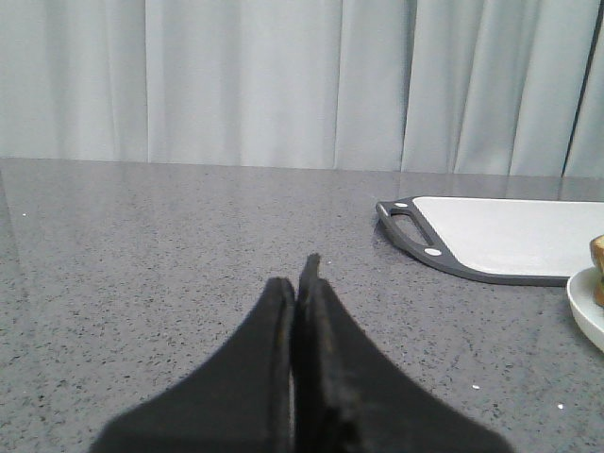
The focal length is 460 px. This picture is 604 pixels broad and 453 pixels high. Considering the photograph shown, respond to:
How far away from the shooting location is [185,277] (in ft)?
1.25

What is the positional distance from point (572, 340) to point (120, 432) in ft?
1.10

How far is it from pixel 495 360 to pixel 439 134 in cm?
54.3

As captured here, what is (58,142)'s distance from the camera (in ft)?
2.53

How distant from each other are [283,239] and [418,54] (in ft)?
1.39

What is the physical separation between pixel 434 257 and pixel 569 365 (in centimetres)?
15.1

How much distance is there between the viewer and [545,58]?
0.74 m

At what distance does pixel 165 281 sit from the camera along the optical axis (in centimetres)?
37.5

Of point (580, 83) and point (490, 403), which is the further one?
point (580, 83)

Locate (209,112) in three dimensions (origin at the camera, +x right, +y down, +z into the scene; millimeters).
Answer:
(-154, -152, 760)

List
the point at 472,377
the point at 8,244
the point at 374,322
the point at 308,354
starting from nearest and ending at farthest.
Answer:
the point at 308,354
the point at 472,377
the point at 374,322
the point at 8,244

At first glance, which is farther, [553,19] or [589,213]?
[553,19]

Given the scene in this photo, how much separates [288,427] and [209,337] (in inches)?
9.55

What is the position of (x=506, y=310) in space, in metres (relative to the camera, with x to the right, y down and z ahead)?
(0.153, 0.078, 0.350)

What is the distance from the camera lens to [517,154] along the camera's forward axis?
31.16 inches

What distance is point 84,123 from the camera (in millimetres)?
761

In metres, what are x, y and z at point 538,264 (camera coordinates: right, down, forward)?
(0.211, 0.053, 0.418)

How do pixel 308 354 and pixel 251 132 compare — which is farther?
pixel 251 132

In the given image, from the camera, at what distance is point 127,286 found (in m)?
0.36

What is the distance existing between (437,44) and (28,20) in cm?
62.7

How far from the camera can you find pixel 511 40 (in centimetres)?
73.9

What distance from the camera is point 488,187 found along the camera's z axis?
0.71 meters

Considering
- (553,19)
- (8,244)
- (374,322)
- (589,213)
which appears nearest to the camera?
(374,322)
